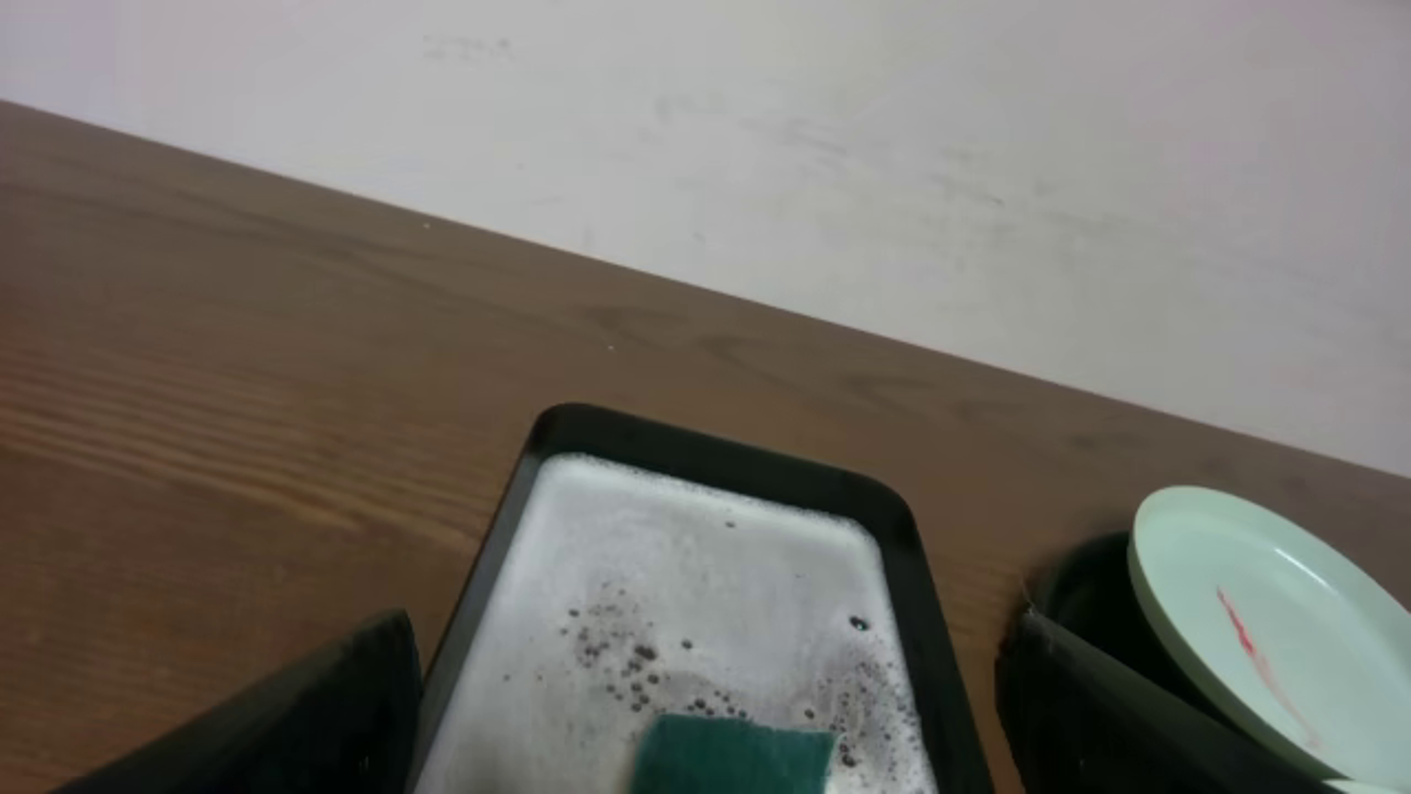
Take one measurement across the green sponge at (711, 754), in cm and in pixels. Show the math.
Real size ≈ 6.5 cm
Edges: (638, 754), (830, 754)
Size in pixels = 830 − 638 = 192 px
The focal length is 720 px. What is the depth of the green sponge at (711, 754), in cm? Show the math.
Distance = focal length × real size ÷ size in pixels = 720 × 6.5 ÷ 192 = 24.4 cm
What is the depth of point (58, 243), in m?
0.404
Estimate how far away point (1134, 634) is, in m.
0.374
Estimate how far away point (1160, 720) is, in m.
0.065
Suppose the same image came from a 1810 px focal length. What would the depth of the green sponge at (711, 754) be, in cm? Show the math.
Distance = focal length × real size ÷ size in pixels = 1810 × 6.5 ÷ 192 = 61.3 cm
